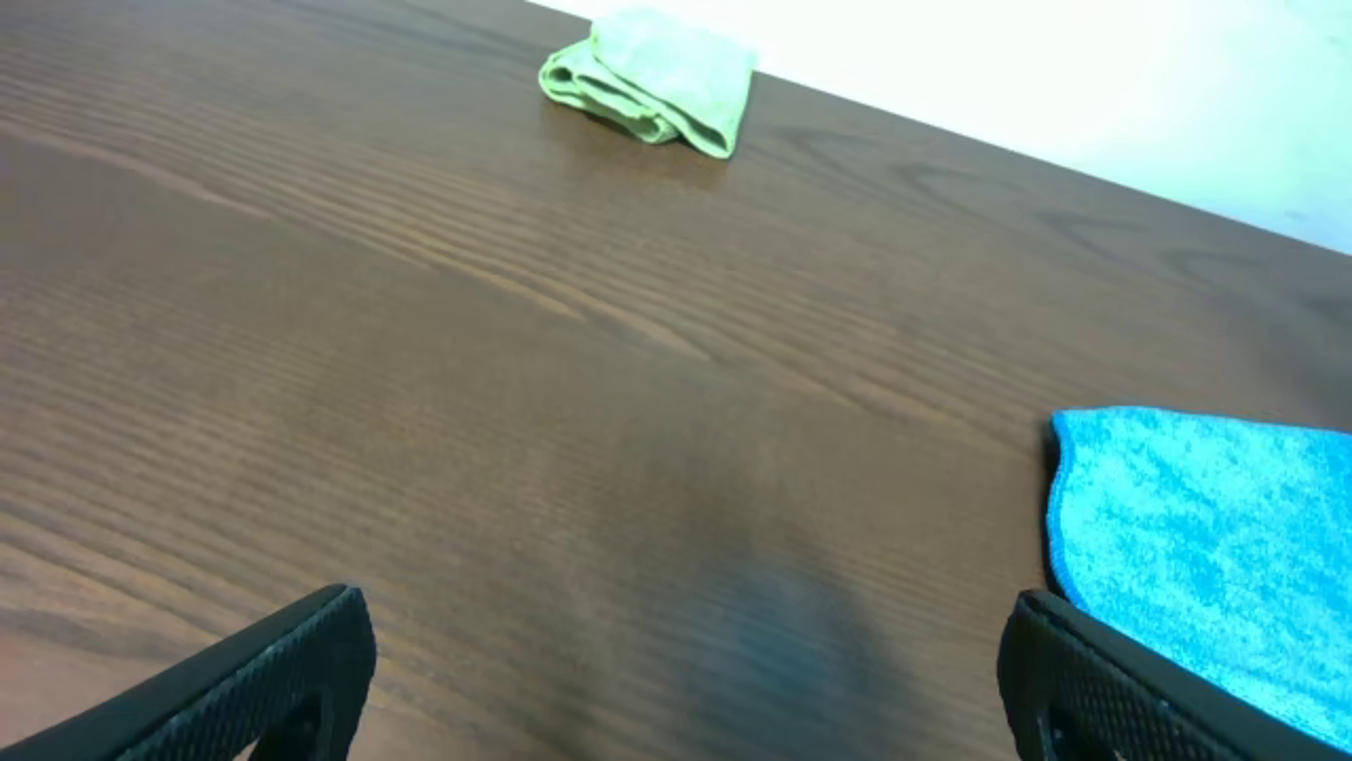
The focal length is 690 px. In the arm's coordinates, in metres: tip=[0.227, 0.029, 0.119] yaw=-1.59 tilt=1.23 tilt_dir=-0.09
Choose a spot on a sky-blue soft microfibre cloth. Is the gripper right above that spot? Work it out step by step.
Sky-blue soft microfibre cloth: at (1198, 510)
Going straight down, the gripper lands: below the picture
Error right in the picture ≈ 0.264 m
Error up in the picture ≈ 0.132 m
Picture right, in the arm's axes = (cos(yaw), sin(yaw)) = (cos(-1.59), sin(-1.59)) = (-0.019, -1.000)
Picture up, in the arm's axes = (-sin(yaw), cos(yaw)) = (1.000, -0.019)
Move = error right × picture right + error up × picture up = 0.264 × (-0.019, -1.000) + 0.132 × (1.000, -0.019) = (0.127, -0.267) m
Goal = tip + move = (0.227, 0.029) + (0.127, -0.267) = (0.354, -0.238) m
Length of the move = √(0.127² + (-0.267)²) = 0.296 m
Lined up (within 0.02 m)? 0.296 ≥ 0.02, so no
